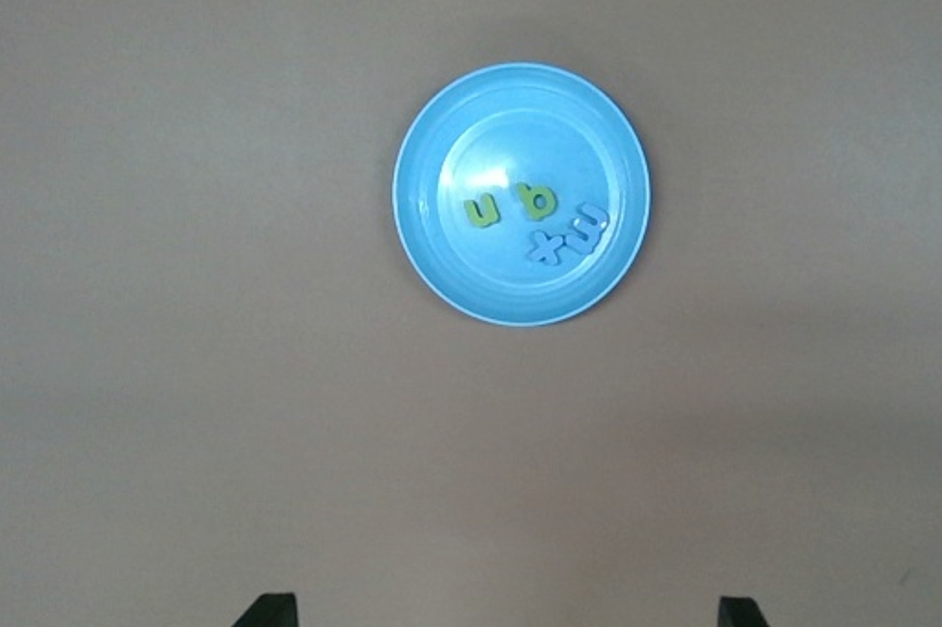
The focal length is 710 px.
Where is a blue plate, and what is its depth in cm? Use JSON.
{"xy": [519, 191], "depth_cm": 56.4}
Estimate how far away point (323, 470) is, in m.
0.626
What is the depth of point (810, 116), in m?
0.555
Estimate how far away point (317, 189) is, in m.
0.576
